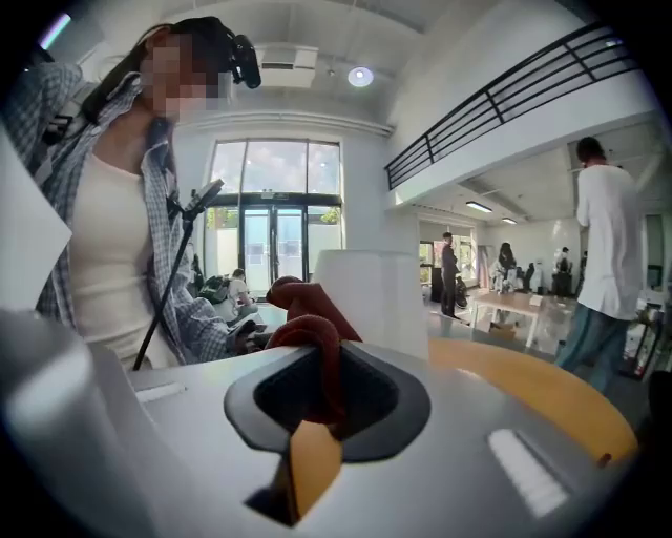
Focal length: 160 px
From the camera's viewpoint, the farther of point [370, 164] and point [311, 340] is point [370, 164].
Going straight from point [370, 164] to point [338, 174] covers three feet.
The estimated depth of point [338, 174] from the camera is thirteen feet.
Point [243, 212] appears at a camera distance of twelve feet.
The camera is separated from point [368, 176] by twelve feet.
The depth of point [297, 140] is twelve feet.
